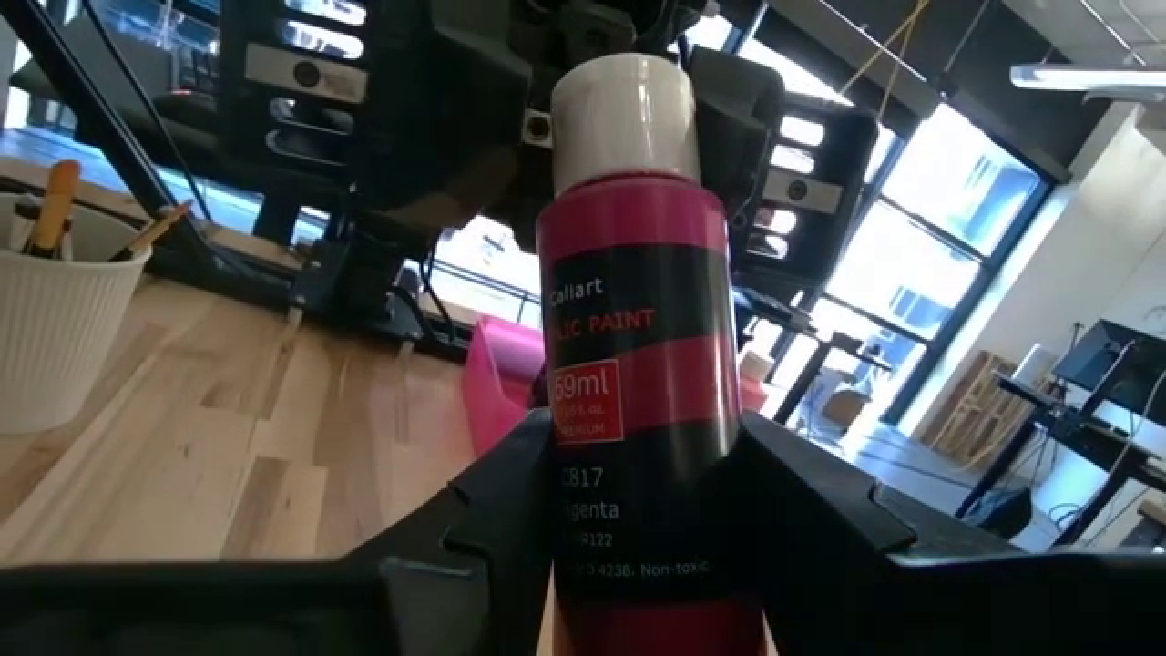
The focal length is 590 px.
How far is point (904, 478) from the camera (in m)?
3.57
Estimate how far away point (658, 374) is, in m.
0.08
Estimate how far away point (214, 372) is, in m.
0.43
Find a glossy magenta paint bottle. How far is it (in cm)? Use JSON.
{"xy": [642, 394], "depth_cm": 8.4}
